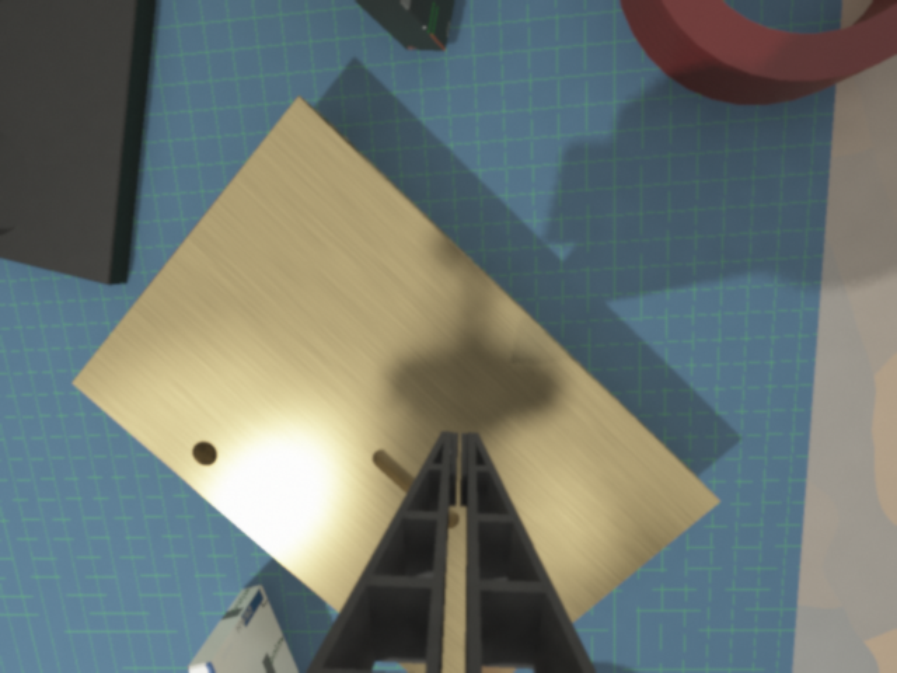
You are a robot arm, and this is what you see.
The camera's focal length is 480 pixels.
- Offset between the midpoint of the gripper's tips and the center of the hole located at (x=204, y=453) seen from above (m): 0.095 metres
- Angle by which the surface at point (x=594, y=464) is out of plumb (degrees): 90 degrees
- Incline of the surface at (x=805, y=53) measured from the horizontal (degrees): 0 degrees
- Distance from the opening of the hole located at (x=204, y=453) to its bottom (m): 0.011 metres
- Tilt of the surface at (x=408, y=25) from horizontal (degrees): 90 degrees
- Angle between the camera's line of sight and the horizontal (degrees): 79 degrees
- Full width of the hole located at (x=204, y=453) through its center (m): 0.010 metres
